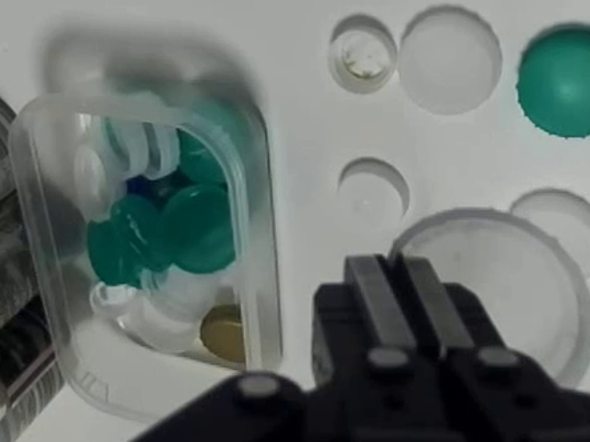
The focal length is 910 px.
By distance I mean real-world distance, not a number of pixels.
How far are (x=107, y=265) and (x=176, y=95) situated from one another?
0.109 metres

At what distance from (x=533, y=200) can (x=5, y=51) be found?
26.6 centimetres

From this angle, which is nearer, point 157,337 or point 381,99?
point 381,99

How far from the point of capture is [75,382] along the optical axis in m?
0.495

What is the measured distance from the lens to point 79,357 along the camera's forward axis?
0.505 meters

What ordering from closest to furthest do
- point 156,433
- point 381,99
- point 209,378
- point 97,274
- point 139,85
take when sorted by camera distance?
point 156,433 → point 381,99 → point 139,85 → point 97,274 → point 209,378

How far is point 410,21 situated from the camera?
0.364 m

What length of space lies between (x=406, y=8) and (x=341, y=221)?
0.107 meters

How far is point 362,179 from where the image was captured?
15.84 inches

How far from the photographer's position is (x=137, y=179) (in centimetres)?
43.0

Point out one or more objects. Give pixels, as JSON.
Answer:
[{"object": "transparent bowl", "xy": [120, 382]}, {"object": "large translucent white cap", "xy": [520, 280]}]

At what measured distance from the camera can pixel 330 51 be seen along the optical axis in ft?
1.253

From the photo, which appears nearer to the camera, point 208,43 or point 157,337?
point 208,43

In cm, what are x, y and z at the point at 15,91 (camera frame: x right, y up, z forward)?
(-14.6, 6.8, 46.5)

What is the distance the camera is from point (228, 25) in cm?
39.7

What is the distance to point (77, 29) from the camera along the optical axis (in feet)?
1.407

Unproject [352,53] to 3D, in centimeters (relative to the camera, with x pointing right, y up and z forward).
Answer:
(2.3, 6.9, 38.1)

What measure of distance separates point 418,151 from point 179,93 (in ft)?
0.359
